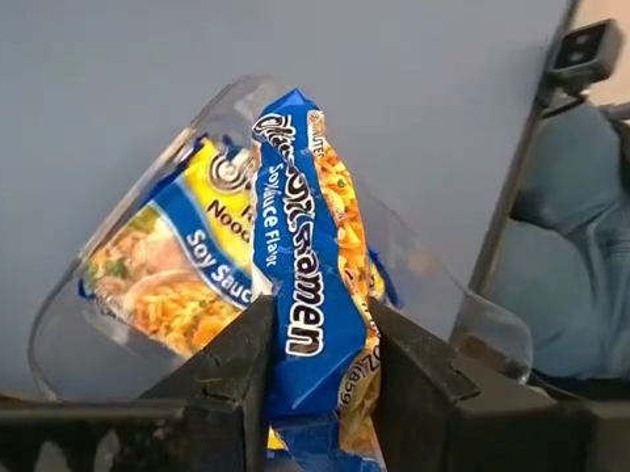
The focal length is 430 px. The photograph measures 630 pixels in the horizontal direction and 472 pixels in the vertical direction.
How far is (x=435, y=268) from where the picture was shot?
382 millimetres

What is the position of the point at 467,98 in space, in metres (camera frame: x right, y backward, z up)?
(0.134, -0.390, 0.122)

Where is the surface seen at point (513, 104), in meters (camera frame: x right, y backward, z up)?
(0.186, -0.418, 0.124)

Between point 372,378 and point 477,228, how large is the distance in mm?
346

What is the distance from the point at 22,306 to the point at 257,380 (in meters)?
0.230

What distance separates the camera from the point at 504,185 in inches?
16.46

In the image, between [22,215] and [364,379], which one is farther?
[22,215]

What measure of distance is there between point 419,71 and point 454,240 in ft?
0.489

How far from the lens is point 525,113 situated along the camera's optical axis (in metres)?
0.426

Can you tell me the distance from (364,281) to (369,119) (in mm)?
267

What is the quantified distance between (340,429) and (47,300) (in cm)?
21.7

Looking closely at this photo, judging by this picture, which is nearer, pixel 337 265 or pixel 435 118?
pixel 337 265

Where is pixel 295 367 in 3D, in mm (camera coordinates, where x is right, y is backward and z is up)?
(-4, -84, -26)

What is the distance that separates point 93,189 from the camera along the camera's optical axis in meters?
0.248

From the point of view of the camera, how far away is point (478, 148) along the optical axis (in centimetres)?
39.9

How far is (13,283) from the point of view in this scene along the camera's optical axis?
23.0 centimetres

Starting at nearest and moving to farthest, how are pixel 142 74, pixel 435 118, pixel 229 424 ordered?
pixel 229 424, pixel 142 74, pixel 435 118

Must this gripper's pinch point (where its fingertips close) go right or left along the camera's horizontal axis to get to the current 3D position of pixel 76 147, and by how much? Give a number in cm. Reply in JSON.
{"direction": "left", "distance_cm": 14.3}

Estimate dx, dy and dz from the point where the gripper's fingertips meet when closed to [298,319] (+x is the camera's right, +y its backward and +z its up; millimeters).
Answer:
(-4, 21, 3)

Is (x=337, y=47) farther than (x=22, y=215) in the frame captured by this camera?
Yes

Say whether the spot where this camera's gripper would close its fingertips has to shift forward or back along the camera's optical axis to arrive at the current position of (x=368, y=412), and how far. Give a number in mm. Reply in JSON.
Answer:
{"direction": "back", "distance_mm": 21}

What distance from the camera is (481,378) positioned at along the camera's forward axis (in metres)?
0.067

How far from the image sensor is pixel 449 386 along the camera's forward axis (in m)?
0.064

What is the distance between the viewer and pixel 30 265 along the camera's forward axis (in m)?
0.233

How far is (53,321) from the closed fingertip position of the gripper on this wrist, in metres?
0.204

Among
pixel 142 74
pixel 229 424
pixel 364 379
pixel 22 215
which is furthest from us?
pixel 142 74

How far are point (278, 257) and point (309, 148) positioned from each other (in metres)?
0.034
